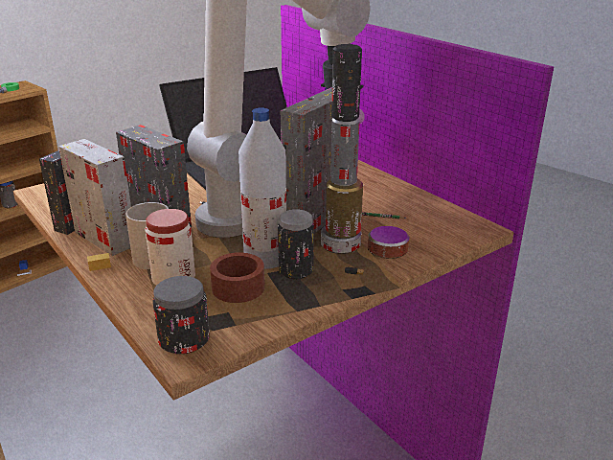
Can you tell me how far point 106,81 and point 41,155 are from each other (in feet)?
3.116

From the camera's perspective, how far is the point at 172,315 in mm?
991

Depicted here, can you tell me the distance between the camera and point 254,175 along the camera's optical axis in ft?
3.844

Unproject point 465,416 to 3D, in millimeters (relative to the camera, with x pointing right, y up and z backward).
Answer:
(429, -502, -1713)

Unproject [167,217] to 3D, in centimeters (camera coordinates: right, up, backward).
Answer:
(-25.6, 2.4, -117.0)

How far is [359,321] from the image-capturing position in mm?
1997

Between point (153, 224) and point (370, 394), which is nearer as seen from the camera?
point (153, 224)

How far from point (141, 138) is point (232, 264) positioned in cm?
34.7

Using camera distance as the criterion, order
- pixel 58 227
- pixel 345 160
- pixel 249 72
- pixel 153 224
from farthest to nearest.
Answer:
1. pixel 249 72
2. pixel 58 227
3. pixel 345 160
4. pixel 153 224

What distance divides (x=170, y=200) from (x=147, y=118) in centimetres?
272.3

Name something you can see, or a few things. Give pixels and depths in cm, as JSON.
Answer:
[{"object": "jar", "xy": [170, 244], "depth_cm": 115.0}]

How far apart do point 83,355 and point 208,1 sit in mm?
1634

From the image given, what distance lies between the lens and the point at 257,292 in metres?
1.172

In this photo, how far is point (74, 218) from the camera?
4.502ft

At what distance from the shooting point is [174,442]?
79.67 inches

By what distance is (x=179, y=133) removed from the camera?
1715mm

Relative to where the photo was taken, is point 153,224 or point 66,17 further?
point 66,17

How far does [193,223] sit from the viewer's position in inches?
56.46
